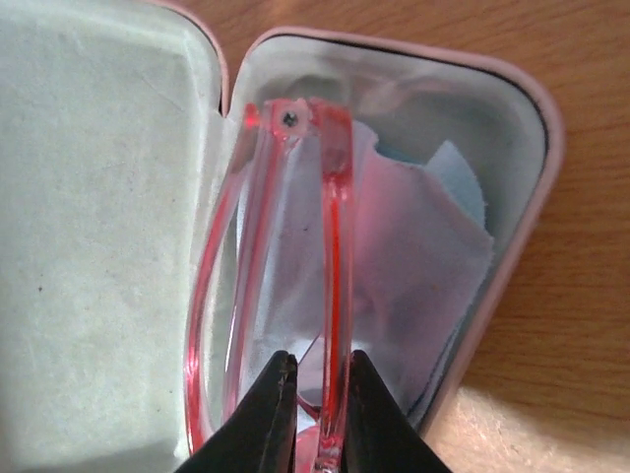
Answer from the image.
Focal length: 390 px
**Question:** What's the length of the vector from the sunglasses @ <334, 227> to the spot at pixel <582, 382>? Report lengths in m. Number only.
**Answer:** 0.059

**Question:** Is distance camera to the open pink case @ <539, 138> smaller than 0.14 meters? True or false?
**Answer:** True.

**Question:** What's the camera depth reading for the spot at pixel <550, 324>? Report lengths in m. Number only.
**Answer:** 0.074

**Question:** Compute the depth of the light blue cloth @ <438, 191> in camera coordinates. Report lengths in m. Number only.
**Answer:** 0.079

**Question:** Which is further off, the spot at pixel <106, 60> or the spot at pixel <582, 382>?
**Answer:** spot at pixel <106, 60>

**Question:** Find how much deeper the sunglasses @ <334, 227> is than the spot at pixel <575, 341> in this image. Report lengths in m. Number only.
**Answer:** 0.022

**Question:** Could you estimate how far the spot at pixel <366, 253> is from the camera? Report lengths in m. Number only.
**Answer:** 0.091

